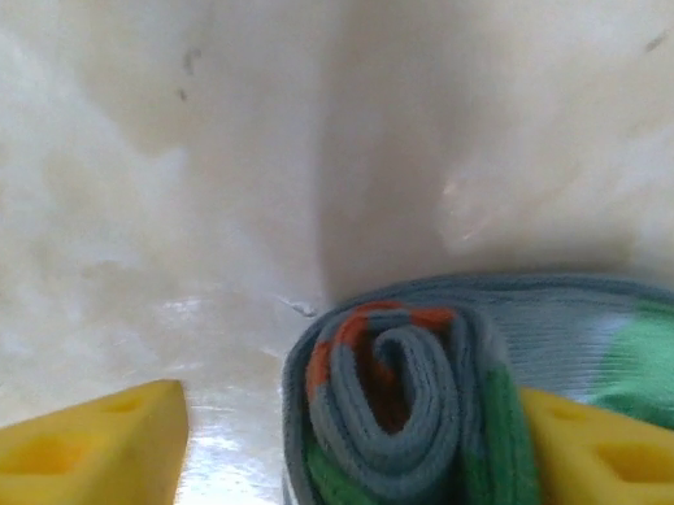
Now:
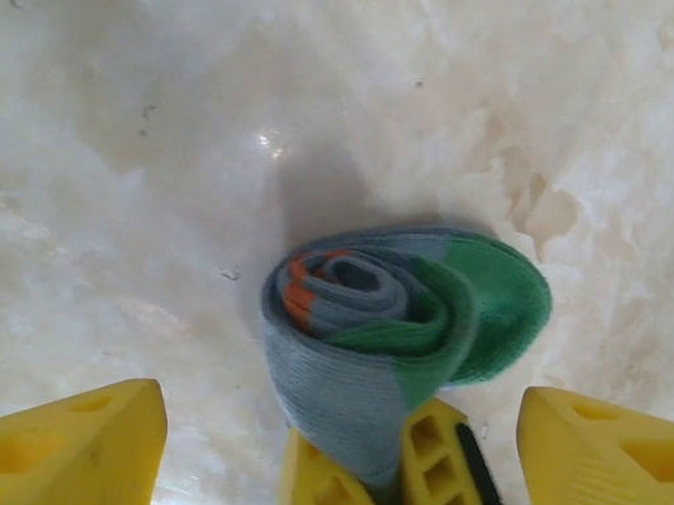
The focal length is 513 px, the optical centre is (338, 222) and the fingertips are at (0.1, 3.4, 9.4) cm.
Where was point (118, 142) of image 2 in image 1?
[146, 105]
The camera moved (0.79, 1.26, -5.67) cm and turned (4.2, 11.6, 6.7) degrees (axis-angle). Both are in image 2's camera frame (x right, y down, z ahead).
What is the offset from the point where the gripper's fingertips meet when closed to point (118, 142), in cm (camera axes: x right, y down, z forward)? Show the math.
Match in image 1: (146, 105)
Lens distortion: small
With the camera's turn undone = (146, 105) rotated by (-4.2, -11.6, -6.7) degrees = (8, 165)
Disparity in x = 8 − 118 = -110 px
Pixels from centre = 8 − 338 = -330 px
Depth = (focal length × move right − pixels from centre × move ahead) ÷ disparity = (513 × 0.79 − (-330) × (-5.67)) ÷ (-110) = (405.27 − 1871.1) ÷ (-110) = -1465.83 ÷ (-110) = 13.3 cm
Right of the camera = (x − centre x) × depth ÷ focal length = (118 − 338) × 13.3 ÷ 513 = -5.7 cm
Down from the camera = (y − centre y) × depth ÷ focal length = (142 − 222) × 13.3 ÷ 513 = -2.1 cm
From the fingertips = (right, down, depth) − fingertips = (-5.7, -2.1, 13.3) − (0.1, 3.4, 9.4) = (-5.8, -5.5, 3.9) cm
Is that point where the fingertips would close? no
